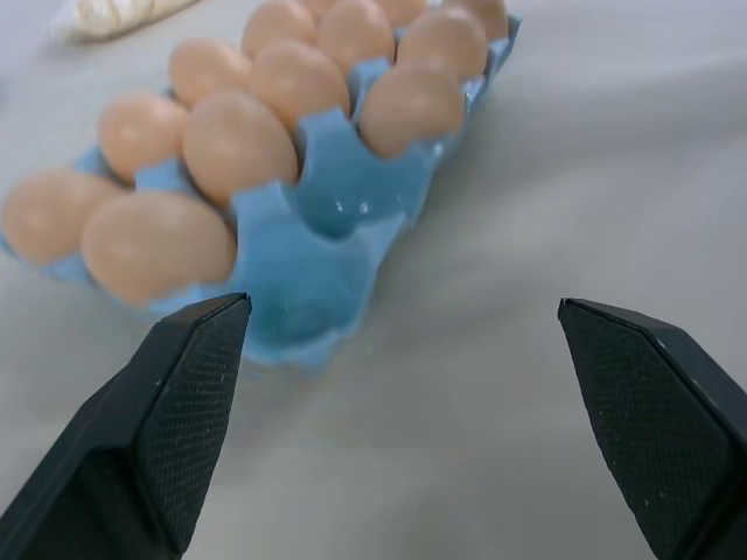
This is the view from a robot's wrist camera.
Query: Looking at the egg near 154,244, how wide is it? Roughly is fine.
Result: 4 cm or so.
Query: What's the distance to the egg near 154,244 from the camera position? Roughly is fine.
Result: Its depth is about 13 cm.
